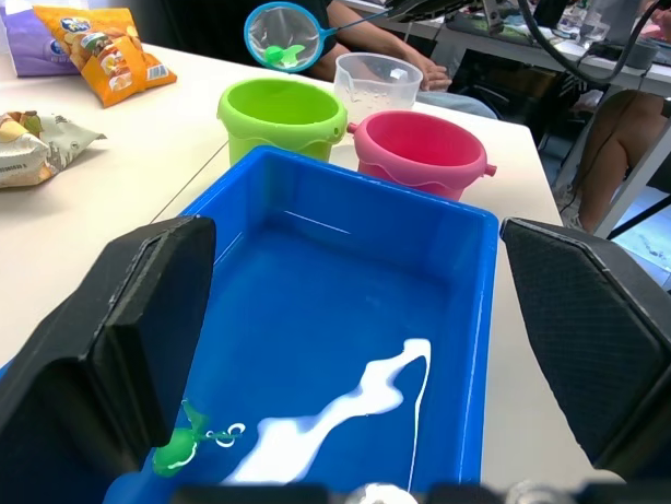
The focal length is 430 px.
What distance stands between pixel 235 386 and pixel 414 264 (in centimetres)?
16.6

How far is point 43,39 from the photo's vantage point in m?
0.546

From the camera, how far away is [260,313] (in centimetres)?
28.8

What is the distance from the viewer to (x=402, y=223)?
321mm

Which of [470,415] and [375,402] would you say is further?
[375,402]

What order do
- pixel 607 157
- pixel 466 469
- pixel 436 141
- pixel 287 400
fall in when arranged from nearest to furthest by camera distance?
pixel 466 469
pixel 287 400
pixel 436 141
pixel 607 157

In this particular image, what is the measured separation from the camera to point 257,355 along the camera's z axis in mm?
258

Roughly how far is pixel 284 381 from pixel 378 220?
14.1cm

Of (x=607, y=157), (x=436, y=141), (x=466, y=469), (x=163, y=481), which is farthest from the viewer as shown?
(x=607, y=157)

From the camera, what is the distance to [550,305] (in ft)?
0.261

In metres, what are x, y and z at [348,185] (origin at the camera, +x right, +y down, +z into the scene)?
(0.009, -0.050, 0.321)

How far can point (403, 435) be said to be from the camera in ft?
0.757

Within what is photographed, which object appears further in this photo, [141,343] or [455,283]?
[455,283]

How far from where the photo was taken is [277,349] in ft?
0.868

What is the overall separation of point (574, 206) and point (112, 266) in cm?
165.8

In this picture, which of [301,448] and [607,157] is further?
[607,157]

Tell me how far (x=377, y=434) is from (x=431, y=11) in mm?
414

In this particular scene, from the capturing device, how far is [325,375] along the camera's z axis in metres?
0.254

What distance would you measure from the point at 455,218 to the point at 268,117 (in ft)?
0.732

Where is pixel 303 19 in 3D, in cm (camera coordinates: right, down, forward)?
(-3.6, -25.9, 47.7)

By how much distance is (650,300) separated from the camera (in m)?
0.061

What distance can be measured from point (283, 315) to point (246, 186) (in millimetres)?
98

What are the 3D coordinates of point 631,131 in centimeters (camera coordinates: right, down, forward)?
(85.9, -34.9, 124.6)
